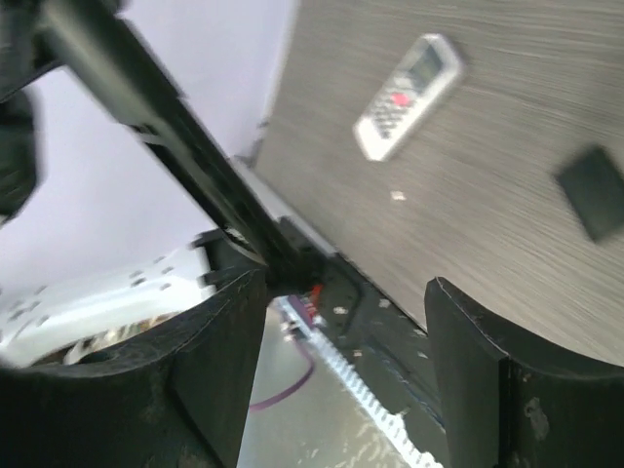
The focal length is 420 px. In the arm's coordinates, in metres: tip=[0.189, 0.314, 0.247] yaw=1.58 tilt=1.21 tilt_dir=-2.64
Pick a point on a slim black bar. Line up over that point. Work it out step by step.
Slim black bar: pixel (91, 38)
Spot straight below the gripper: (602, 279)
Error right in the picture ≈ 0.014 m (measured parallel to the ground, though from here the point appears left of the landing spot)
Error up in the picture ≈ 0.054 m
Picture right, in the arm's axes = (cos(yaw), sin(yaw)) = (cos(1.58), sin(1.58)) = (-0.009, 1.000)
Picture up, in the arm's axes = (-sin(yaw), cos(yaw)) = (-1.000, -0.009)
Move = error right × picture right + error up × picture up = 0.014 × (-0.009, 1.000) + 0.054 × (-1.000, -0.009) = (-0.054, 0.014) m
Goal = tip + move = (0.189, 0.314) + (-0.054, 0.014) = (0.135, 0.328) m
Distance to move = √((-0.054)² + 0.014²) = 0.056 m
Lined up before moving (within 0.02 m)? 0.056 ≥ 0.02, so no
